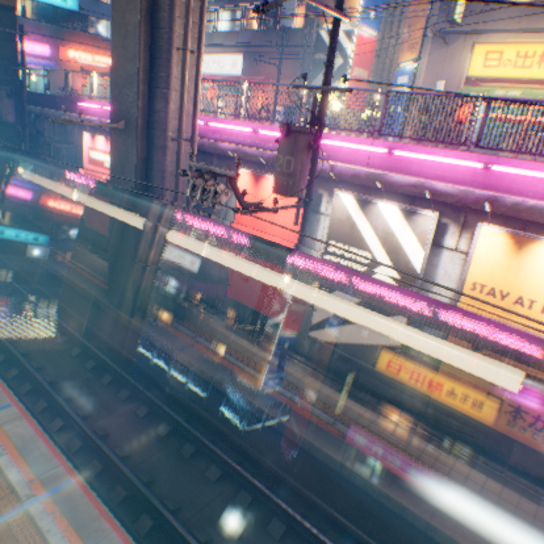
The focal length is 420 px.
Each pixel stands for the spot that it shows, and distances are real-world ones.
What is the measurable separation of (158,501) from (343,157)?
31.9 feet

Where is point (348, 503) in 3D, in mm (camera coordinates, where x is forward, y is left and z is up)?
(9887, -1736, -5289)

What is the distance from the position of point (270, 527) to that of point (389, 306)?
9299 millimetres

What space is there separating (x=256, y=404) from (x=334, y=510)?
10.1 ft

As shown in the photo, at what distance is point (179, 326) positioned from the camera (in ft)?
48.3

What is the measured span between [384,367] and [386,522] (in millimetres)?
3466

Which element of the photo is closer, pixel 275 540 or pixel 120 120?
pixel 275 540

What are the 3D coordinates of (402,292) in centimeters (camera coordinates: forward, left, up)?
(178, -54, -8)

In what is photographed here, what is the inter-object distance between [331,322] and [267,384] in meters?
2.61

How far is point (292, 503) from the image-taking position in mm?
9979

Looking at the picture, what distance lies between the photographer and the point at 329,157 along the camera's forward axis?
39.7 ft

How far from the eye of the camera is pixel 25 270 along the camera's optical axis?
19687 mm

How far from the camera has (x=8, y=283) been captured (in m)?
18.4

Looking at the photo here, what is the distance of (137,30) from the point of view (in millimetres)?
11724

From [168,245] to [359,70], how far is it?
1868 centimetres

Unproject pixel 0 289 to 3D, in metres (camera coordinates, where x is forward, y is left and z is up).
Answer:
(18.05, 11.99, -0.75)

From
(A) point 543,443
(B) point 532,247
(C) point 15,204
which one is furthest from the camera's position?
(C) point 15,204

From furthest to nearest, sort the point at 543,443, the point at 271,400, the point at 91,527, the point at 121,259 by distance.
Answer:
the point at 121,259 → the point at 271,400 → the point at 543,443 → the point at 91,527

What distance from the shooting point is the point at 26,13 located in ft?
115

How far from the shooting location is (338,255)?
11.4 metres

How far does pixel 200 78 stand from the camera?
40.7ft

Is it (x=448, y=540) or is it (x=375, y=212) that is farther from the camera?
(x=375, y=212)

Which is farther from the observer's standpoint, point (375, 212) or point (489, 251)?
point (375, 212)
